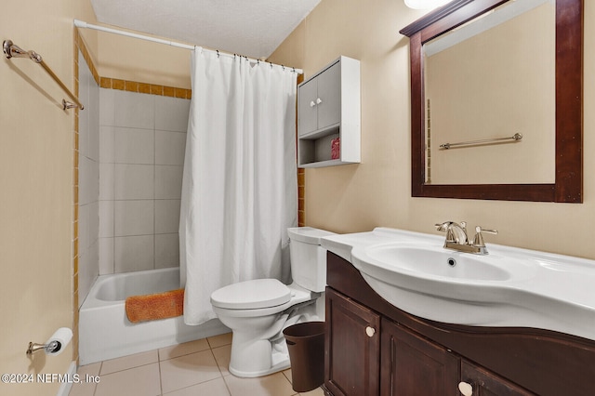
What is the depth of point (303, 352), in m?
1.556
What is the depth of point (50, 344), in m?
1.082
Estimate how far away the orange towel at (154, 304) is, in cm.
197.8
